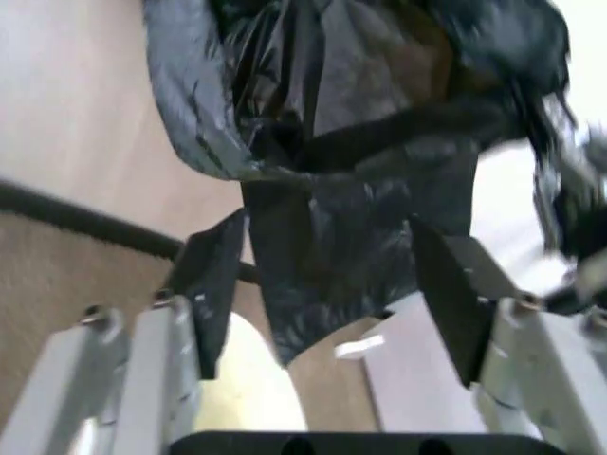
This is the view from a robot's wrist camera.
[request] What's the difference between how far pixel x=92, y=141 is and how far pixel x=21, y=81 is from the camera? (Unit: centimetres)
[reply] Pixel x=92, y=141 is farther by 7.8 cm.
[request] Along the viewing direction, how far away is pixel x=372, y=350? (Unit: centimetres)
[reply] Around 101.6 cm.
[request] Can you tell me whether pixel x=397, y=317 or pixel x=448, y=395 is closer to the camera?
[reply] That's pixel x=448, y=395.
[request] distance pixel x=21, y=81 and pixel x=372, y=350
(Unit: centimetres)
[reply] ~96.9 cm
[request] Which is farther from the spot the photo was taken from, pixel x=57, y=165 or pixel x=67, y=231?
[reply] Pixel x=67, y=231.
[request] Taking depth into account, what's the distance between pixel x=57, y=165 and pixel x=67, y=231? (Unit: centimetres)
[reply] Around 11.8 cm, point to point.
